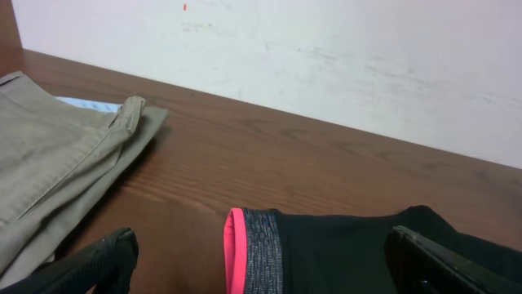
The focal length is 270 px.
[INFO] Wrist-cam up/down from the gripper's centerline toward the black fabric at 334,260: down
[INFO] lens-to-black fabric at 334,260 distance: 29 cm
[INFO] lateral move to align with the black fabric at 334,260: 8 cm to the right
